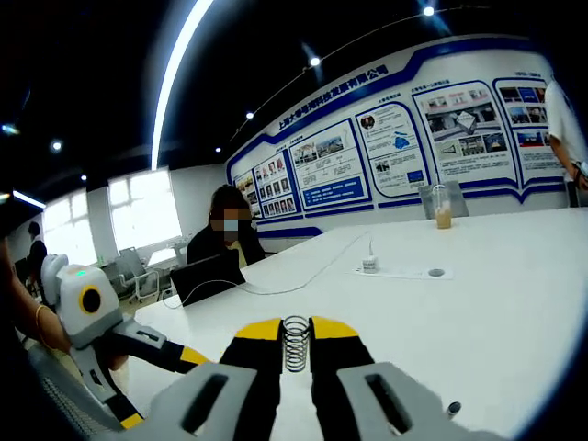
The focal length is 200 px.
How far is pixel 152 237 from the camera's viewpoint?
11.529 ft

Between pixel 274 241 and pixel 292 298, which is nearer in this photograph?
pixel 292 298

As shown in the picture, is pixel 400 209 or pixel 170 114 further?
pixel 170 114

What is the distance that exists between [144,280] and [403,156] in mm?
3256

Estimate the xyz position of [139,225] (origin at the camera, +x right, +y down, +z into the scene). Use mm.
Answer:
(-3599, -39, 3309)

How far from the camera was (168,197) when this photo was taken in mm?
3807

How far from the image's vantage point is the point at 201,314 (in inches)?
16.39

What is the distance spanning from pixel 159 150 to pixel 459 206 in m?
5.039

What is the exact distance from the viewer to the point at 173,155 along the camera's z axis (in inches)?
146.97

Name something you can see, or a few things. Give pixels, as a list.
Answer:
- spring [294, 343]

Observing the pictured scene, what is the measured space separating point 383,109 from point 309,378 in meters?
2.355

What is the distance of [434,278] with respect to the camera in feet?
1.066

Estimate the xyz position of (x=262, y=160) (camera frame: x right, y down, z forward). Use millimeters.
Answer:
(-673, -1281, 3502)

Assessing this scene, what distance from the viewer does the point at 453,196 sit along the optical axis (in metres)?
1.216

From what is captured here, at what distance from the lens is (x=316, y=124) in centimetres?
242.9

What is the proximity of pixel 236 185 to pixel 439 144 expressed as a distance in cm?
420.1

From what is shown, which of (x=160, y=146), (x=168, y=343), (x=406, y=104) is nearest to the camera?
(x=168, y=343)

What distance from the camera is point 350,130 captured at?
6.916 ft
